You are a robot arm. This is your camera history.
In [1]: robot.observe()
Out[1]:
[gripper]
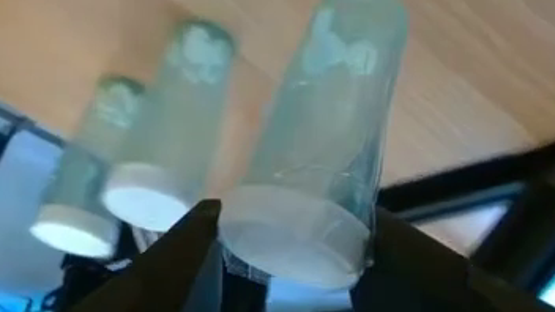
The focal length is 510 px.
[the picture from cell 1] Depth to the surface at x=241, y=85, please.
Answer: It's 18.9 centimetres away.
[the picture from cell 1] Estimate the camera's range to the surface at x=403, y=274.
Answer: Close to 8.1 centimetres.
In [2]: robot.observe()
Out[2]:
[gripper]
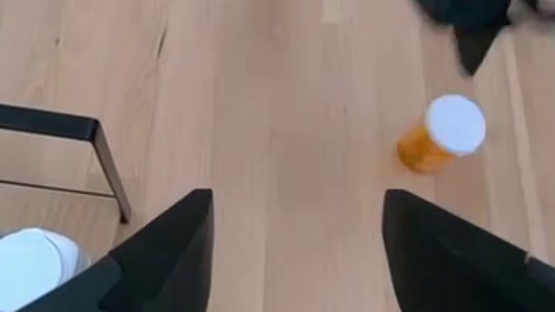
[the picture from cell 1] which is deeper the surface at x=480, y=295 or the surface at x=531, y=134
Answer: The surface at x=531, y=134 is the more distant one.
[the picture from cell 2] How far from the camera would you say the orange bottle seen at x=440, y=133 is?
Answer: Its depth is about 38.4 centimetres.
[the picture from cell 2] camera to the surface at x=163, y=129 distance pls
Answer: About 41.5 centimetres.
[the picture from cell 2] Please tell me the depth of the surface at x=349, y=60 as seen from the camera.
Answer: About 46.9 centimetres from the camera.
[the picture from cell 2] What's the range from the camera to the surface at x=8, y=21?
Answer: Close to 42.2 centimetres.
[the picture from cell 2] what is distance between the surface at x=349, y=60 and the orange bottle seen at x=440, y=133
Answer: Just about 12.3 centimetres.
